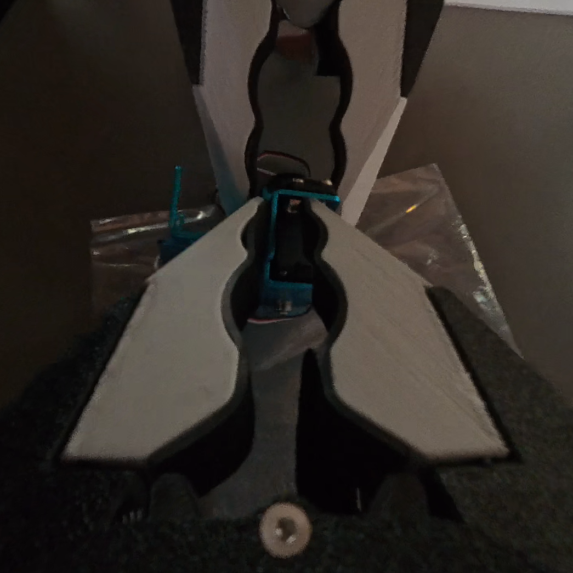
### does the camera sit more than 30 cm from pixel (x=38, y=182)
No.

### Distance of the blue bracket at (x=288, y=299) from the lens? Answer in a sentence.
That's 16.3 cm.

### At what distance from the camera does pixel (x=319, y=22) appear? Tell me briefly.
Roughly 17.6 cm from the viewpoint.

